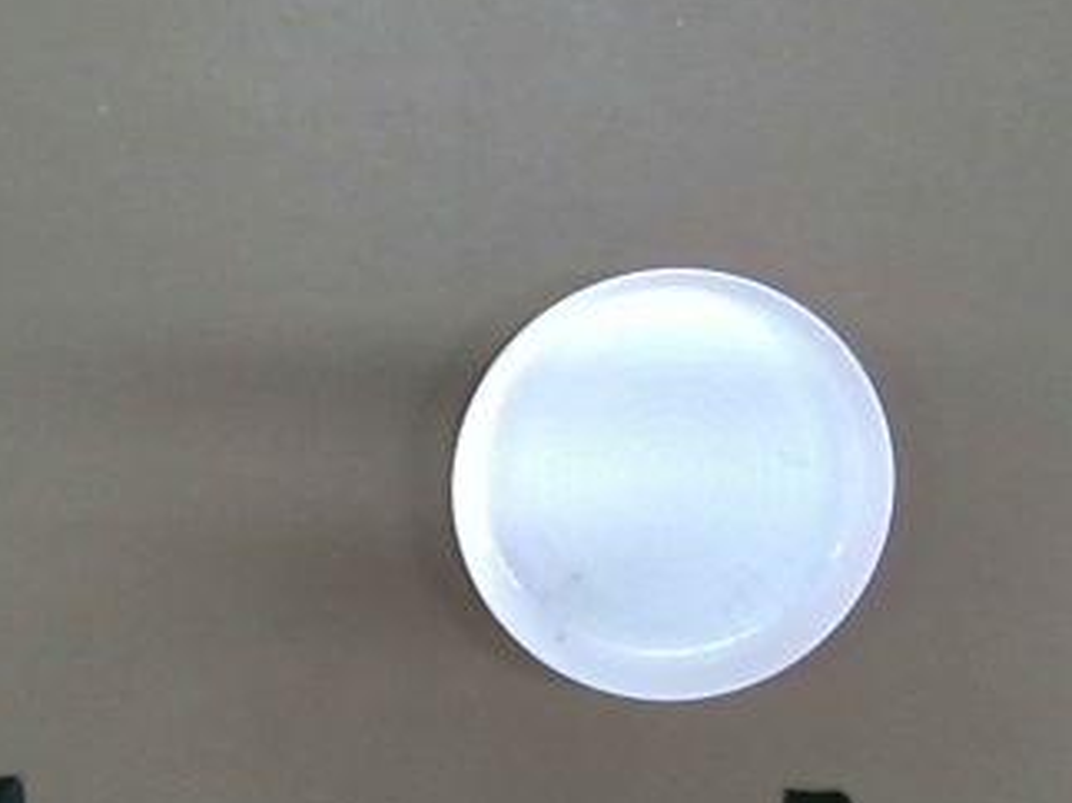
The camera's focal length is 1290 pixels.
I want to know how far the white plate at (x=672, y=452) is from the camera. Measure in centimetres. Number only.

54.8

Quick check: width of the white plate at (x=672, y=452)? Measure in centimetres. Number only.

18.4

